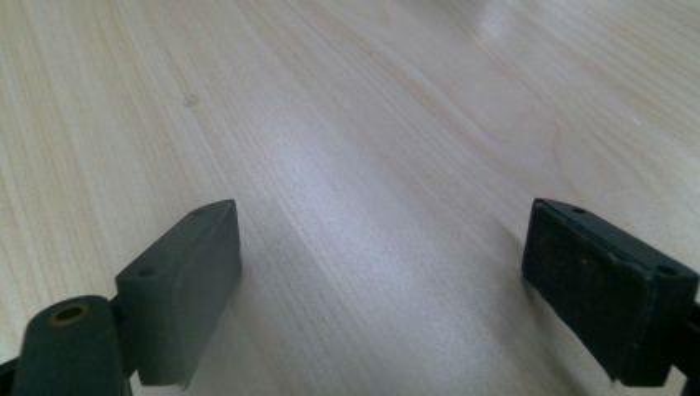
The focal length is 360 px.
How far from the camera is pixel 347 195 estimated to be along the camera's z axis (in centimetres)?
11.5

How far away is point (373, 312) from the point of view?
0.098m

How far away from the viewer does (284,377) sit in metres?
0.091

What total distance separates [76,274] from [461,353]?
0.111m

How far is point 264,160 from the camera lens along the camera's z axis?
0.123 meters

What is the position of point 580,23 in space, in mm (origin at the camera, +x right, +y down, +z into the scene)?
(100, -76, 155)

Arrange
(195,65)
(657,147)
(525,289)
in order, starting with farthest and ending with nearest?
1. (195,65)
2. (657,147)
3. (525,289)

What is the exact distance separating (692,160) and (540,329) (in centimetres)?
8.4

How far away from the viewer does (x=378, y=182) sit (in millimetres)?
118

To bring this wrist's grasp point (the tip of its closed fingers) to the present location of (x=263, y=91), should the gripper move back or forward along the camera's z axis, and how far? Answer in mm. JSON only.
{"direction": "forward", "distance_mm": 26}

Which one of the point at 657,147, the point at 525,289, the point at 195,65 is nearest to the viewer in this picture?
the point at 525,289

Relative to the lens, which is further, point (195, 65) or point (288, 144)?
point (195, 65)

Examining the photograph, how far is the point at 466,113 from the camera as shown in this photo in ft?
0.430

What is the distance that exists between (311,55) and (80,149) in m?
0.092

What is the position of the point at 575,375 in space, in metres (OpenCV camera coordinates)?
(0.057, 0.045, 0.090)

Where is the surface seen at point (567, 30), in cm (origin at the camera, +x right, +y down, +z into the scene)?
(9.3, -7.2, 15.3)

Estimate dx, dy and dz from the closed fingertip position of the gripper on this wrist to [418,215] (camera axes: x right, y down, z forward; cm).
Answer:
(1.3, -0.1, -0.1)

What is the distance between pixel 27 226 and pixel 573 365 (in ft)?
0.537

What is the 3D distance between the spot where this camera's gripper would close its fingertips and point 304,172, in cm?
2.9

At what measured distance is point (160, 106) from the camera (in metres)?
0.135

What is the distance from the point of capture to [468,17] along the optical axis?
0.157 meters

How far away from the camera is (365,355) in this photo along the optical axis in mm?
93

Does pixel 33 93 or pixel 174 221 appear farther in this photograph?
pixel 33 93

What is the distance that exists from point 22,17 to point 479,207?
213mm

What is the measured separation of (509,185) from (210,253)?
0.302 feet

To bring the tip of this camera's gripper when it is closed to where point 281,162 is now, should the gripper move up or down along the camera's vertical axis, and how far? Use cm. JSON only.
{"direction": "up", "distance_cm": 1.8}

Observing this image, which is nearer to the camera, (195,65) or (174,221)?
(174,221)
